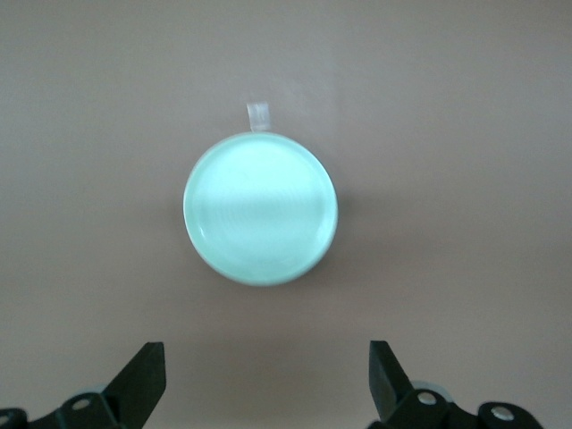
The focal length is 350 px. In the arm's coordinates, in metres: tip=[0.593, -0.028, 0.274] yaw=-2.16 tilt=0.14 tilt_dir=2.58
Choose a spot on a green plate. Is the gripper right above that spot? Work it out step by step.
Green plate: at (261, 205)
Spot straight below the gripper: (279, 217)
Gap right in the picture ~ -0.021 m
Gap up in the picture ~ 0.016 m
Picture right, in the arm's axes = (cos(yaw), sin(yaw)) = (cos(-2.16), sin(-2.16)) = (-0.556, -0.831)
Picture up, in the arm's axes = (-sin(yaw), cos(yaw)) = (0.831, -0.556)
Move = gap right * picture right + gap up * picture up = -0.021 * (-0.556, -0.831) + 0.016 * (0.831, -0.556) = (0.025, 0.009) m
New position = tip + move = (0.593, -0.028) + (0.025, 0.009) = (0.618, -0.019) m
Distance to move = sqrt(0.025**2 + 0.009**2) = 0.027 m
Lined up (within 0.02 m)? 0.027 >= 0.02, so no
